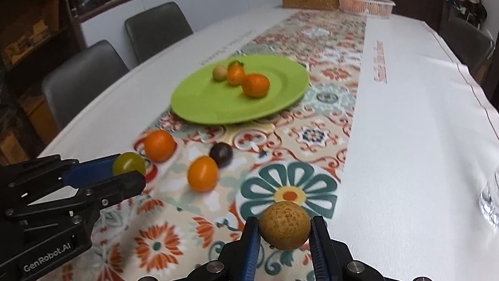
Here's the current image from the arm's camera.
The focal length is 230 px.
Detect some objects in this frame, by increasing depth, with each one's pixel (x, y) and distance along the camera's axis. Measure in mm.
- orange fruit: [202, 174], 207 mm
- dark purple fruit: [222, 153], 233 mm
- orange fruit: [159, 145], 238 mm
- orange fruit: [254, 85], 305 mm
- green plate: [199, 99], 338 mm
- orange fruit: [236, 74], 345 mm
- gray chair: [150, 31], 873 mm

